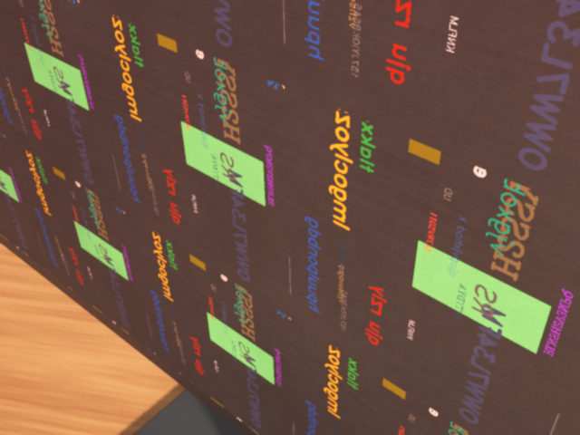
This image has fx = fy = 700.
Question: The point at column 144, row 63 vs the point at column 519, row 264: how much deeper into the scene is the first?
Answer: Approximately 2.5 inches

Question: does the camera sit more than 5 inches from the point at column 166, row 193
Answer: Yes

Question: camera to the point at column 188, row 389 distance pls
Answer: Approximately 13.6 inches

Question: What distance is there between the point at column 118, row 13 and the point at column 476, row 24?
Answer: Approximately 5.0 inches

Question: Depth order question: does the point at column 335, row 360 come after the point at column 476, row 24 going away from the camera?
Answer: Yes

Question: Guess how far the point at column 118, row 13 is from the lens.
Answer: Approximately 8.8 inches

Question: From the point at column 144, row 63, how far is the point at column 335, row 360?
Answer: Approximately 4.6 inches

